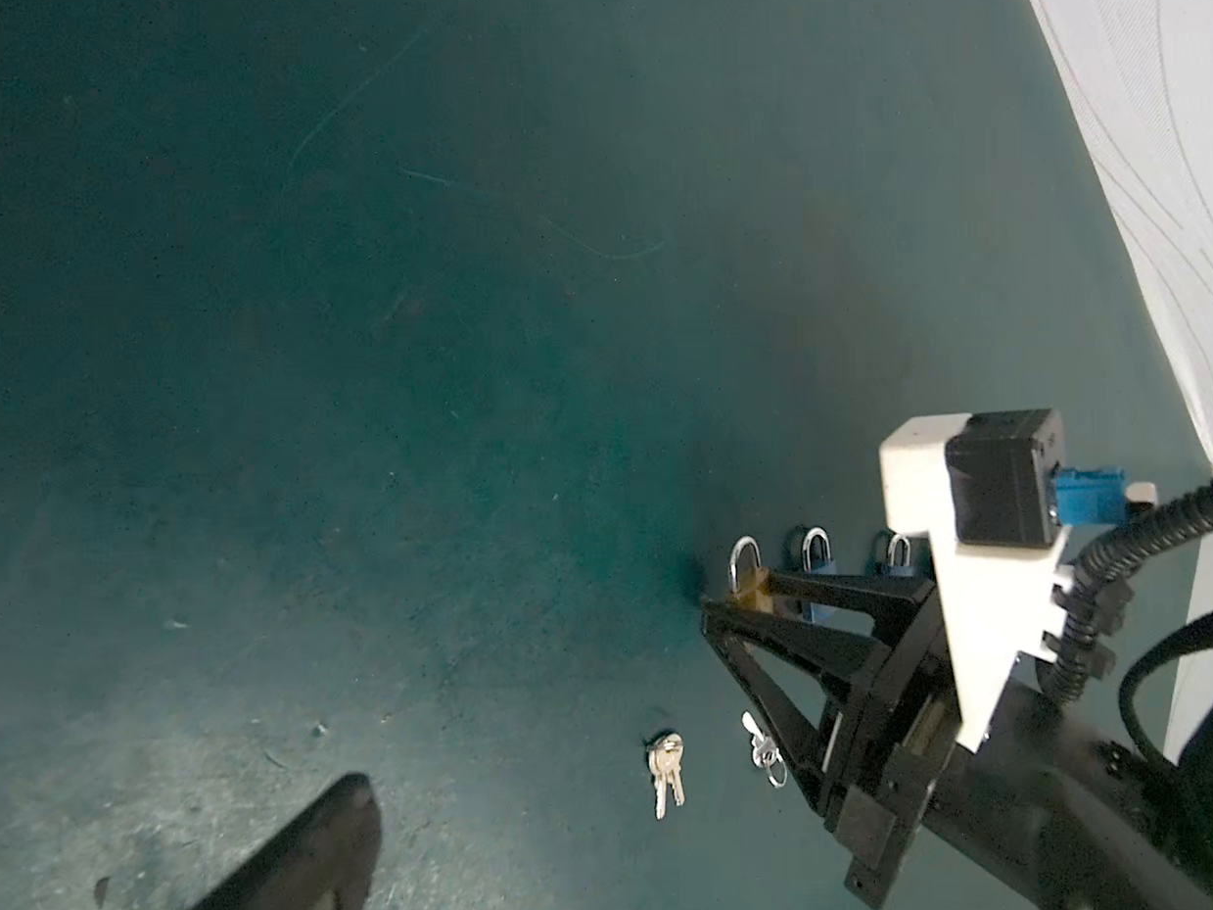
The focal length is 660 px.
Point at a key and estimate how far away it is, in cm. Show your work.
Position in the image: (666, 751)
Endpoints: (664, 735), (666, 809)
Size in the image = √((666 - 664)² + (809 - 735)²) = 74 px
Real size ≈ 3.2 cm
Distance = focal length × real size / size in the image = 660 × 3.2 / 74 = 28.5 cm
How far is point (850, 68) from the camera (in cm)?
35.5
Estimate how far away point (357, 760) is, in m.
0.21
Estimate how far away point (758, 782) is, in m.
0.32
